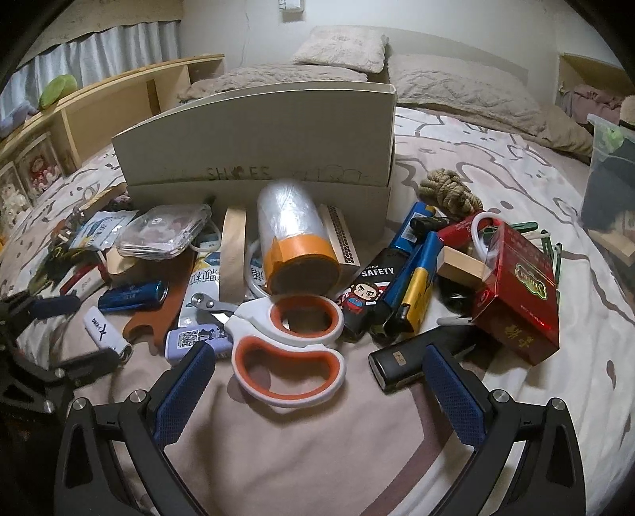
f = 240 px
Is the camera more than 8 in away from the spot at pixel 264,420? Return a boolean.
False
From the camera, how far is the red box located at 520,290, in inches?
3.9 in or so.
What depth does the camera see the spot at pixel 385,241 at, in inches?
I'd estimate 7.7 in.
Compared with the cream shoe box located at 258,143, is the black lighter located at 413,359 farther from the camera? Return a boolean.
False
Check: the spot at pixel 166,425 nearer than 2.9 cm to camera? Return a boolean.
False
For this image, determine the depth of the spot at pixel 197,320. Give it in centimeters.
13.5 cm from the camera.
